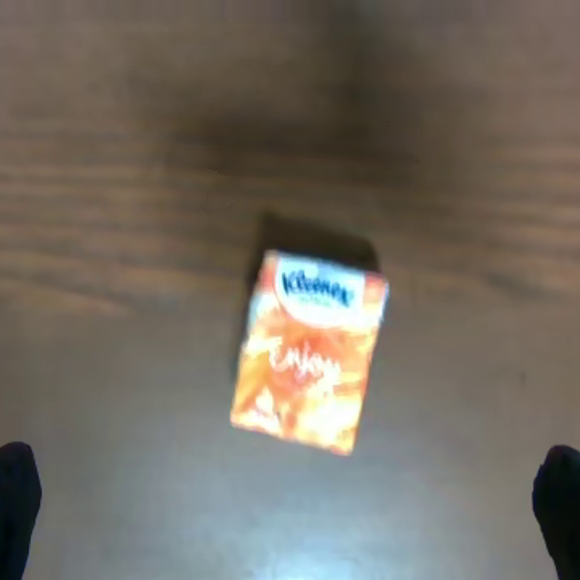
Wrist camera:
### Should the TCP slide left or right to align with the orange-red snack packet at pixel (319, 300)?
Right

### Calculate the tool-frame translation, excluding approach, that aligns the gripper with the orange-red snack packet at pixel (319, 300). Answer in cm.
Right by 1.5 centimeters, then down by 2.4 centimeters

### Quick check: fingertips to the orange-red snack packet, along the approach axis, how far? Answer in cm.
11.6 centimeters

